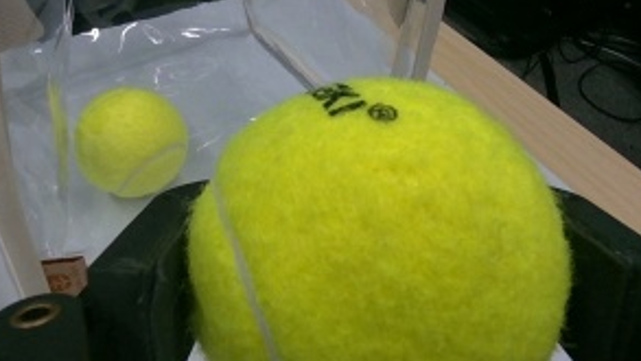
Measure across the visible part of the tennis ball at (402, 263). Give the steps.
Real span ~ 5.8 cm
Edges: (189, 263), (569, 263)
Apparent span = 569 - 189 = 380 px
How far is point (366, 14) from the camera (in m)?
0.48
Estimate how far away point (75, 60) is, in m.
0.39
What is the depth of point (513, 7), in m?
1.52
